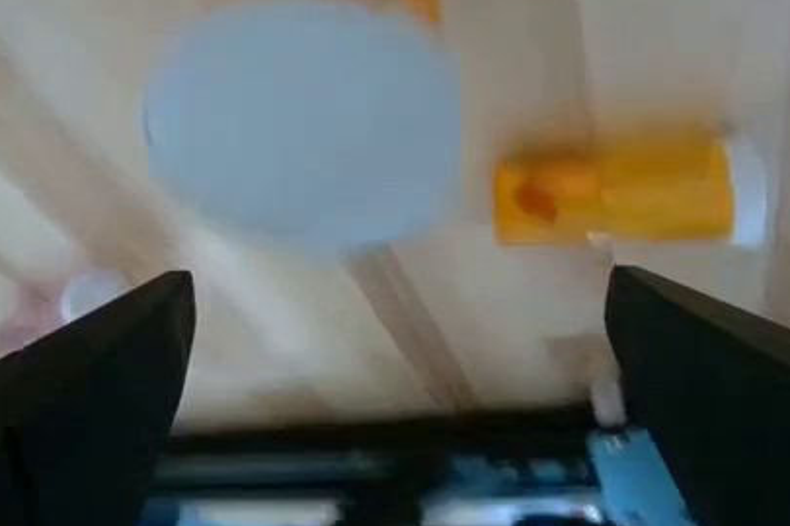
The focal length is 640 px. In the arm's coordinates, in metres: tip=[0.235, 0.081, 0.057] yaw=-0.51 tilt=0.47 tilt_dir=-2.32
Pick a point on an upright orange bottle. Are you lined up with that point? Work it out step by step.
Upright orange bottle: at (309, 88)
Where the gripper would land: (419, 66)
Offset right in the picture ~ -0.014 m
Offset up in the picture ~ 0.045 m (as if seen from straight overhead; perspective puts the point's pixel below the landing spot)
Picture right, in the arm's axes = (cos(yaw), sin(yaw)) = (cos(-0.51), sin(-0.51)) = (0.873, -0.488)
Picture up, in the arm's axes = (-sin(yaw), cos(yaw)) = (0.488, 0.873)
Move = offset right * picture right + offset up * picture up = -0.014 * (0.873, -0.488) + 0.045 * (0.488, 0.873) = (0.010, 0.046) m
Goal = tip + move = (0.235, 0.081) + (0.010, 0.046) = (0.245, 0.127) m
Distance to move = sqrt(0.010**2 + 0.046**2) = 0.047 m
Lined up (within 0.02 m)? 0.047 >= 0.02, so no
